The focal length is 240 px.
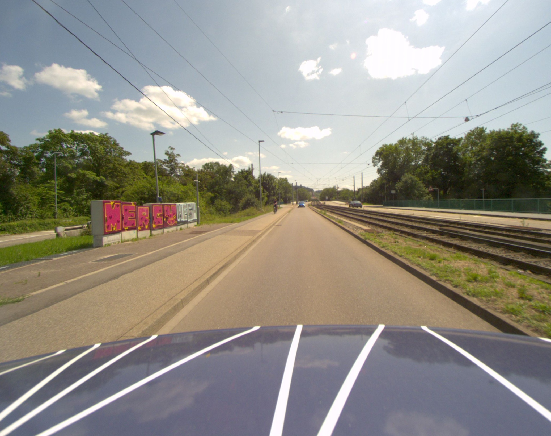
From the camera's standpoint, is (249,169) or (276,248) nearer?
(276,248)

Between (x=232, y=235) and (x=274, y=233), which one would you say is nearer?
(x=232, y=235)

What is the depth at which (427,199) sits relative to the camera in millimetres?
43594

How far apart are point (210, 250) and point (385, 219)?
1549 centimetres

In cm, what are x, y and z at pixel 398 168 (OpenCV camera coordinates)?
(2986, -1197, 5482)

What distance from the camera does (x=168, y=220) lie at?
11883mm

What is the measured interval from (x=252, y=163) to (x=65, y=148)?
34319 millimetres

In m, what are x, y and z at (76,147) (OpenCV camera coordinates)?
(-28.07, -10.19, 37.38)

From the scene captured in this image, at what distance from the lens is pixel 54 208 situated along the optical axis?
30.7m

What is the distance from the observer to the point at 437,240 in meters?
9.29

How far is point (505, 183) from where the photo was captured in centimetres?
3928

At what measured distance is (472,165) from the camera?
47374mm

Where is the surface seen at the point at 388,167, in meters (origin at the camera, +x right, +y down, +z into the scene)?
(28.89, -12.74, 57.88)

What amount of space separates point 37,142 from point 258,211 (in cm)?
3014

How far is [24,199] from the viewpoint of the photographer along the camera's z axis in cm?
2739

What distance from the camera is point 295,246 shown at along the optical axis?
29.6 ft

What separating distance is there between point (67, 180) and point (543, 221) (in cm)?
5748

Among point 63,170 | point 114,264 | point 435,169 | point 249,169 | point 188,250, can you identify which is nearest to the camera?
point 114,264

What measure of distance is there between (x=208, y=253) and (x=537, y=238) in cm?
1220

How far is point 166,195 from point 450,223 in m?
17.7

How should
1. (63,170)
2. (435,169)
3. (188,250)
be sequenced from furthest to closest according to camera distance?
1. (435,169)
2. (63,170)
3. (188,250)

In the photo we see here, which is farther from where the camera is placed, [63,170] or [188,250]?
[63,170]

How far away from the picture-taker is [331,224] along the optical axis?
1566 centimetres
